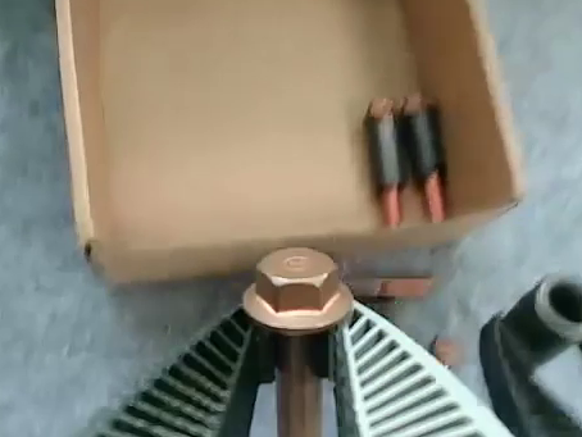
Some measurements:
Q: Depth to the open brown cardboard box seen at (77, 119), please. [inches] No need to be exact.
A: 8in
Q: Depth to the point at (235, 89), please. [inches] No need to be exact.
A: 12in
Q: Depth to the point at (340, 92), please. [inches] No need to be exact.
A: 12in
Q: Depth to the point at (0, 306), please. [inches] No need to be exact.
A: 10in
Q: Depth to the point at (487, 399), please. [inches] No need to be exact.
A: 11in
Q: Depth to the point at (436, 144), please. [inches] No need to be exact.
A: 11in
